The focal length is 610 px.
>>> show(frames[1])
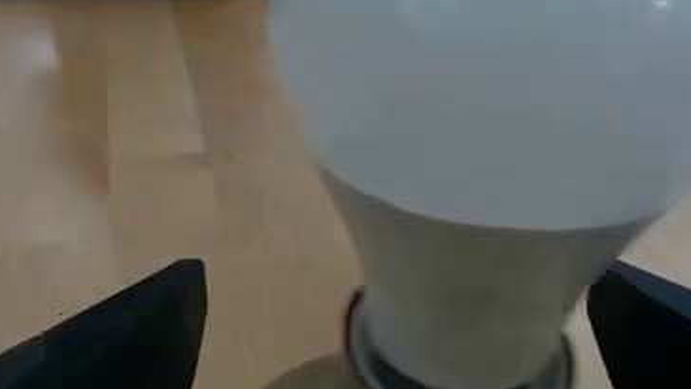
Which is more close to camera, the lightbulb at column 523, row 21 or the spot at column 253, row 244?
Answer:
lightbulb at column 523, row 21
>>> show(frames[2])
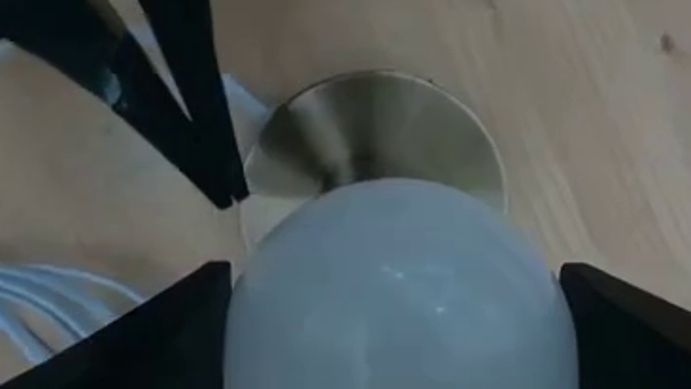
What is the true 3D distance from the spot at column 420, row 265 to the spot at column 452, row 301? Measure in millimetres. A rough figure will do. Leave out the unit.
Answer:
7
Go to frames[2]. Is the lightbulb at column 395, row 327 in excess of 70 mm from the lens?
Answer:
Yep
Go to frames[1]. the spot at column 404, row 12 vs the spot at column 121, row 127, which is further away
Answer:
spot at column 121, row 127
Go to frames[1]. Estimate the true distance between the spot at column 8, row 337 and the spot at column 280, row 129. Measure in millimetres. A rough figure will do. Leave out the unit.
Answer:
161
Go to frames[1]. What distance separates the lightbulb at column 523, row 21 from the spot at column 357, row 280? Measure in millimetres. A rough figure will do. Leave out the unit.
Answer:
180
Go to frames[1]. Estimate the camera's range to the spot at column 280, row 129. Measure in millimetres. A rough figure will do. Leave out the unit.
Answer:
313
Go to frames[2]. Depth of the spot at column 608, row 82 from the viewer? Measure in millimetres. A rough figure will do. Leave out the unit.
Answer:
224
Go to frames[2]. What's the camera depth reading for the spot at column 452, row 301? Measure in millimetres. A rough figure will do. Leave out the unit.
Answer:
90
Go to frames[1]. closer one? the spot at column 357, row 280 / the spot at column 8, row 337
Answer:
spot at column 8, row 337
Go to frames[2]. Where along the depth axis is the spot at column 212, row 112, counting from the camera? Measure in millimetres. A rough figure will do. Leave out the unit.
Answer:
150
